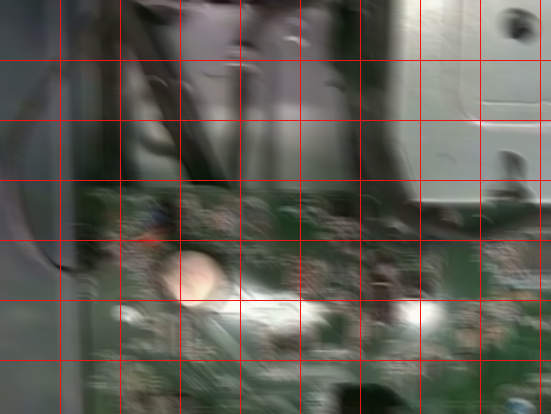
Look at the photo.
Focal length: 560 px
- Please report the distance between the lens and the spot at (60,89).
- 18.5 centimeters
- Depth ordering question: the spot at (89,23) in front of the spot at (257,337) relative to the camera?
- yes
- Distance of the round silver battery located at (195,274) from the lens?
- 19.3 centimeters
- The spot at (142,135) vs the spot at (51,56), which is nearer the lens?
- the spot at (51,56)
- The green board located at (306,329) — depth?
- 20.1 centimeters
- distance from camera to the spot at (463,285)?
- 19.6 centimeters
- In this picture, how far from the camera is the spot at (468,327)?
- 19.8 centimeters
